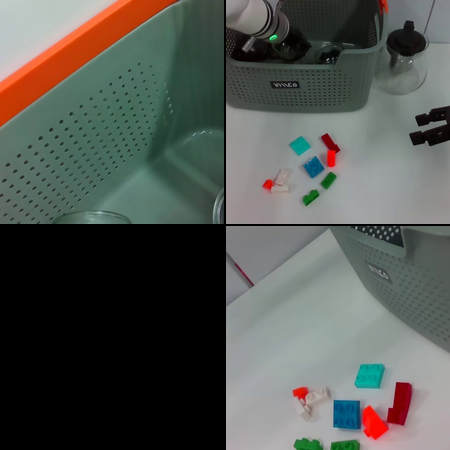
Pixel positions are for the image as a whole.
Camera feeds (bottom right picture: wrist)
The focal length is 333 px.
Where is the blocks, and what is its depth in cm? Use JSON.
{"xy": [346, 413], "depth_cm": 38.1}
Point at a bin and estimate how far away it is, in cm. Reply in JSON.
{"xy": [433, 290], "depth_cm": 29.7}
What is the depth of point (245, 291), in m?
0.850
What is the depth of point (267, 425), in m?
0.462
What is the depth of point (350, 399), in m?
0.414
